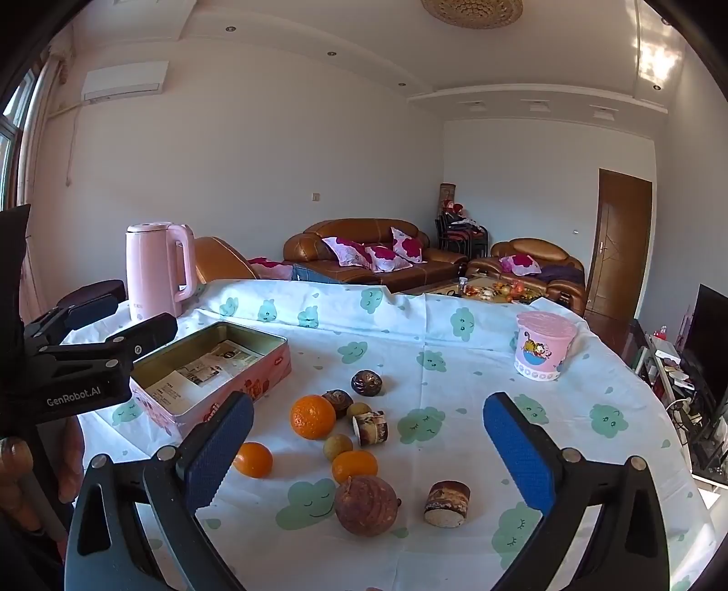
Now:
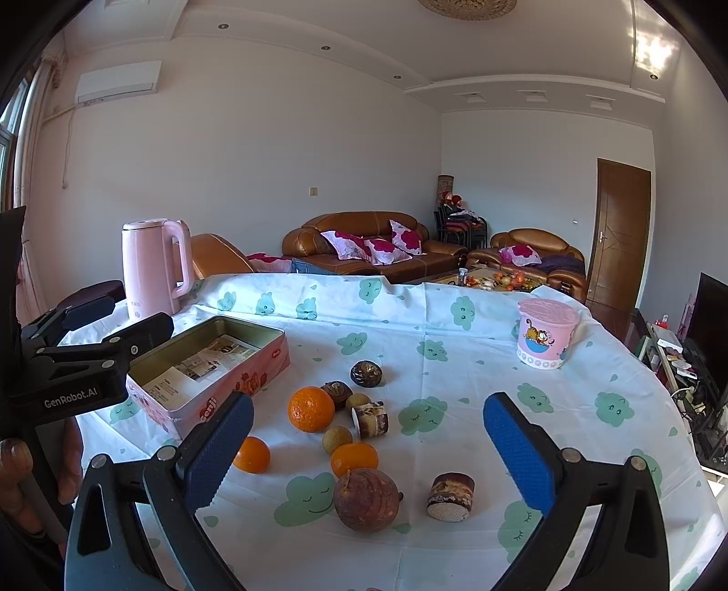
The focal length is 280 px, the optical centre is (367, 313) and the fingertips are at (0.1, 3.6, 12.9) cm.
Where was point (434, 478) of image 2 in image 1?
[431, 486]
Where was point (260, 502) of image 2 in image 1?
[261, 506]
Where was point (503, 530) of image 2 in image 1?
[497, 536]
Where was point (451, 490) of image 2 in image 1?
[447, 497]
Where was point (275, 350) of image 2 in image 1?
[278, 357]
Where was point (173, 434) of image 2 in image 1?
[176, 438]
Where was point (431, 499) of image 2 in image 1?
[428, 506]
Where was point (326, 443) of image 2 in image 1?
[327, 450]
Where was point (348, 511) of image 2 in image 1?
[348, 515]
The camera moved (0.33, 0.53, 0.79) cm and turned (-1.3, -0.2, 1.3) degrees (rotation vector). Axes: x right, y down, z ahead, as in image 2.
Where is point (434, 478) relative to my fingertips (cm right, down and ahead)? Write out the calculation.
In image 1: (431, 486)
Lens distortion: too large to triangulate
Depth by eye ≈ 18.8 cm
Right of the camera ≈ 5.3 cm
Down from the camera ≈ 13.1 cm
From the fingertips = (right, down, depth) - fingertips = (5.3, 13.1, 18.8) - (0.1, 3.6, 12.9) = (5.2, 9.5, 5.9) cm
Is that point where the fingertips would close? no
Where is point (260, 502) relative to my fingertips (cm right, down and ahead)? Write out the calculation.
In image 1: (261, 506)
Lens distortion: too large to triangulate
Depth by eye ≈ 17.5 cm
Right of the camera ≈ -8.7 cm
Down from the camera ≈ 15.3 cm
From the fingertips = (right, down, depth) - fingertips = (-8.7, 15.3, 17.5) - (0.1, 3.6, 12.9) = (-8.8, 11.7, 4.6) cm
Is that point where the fingertips would close? no
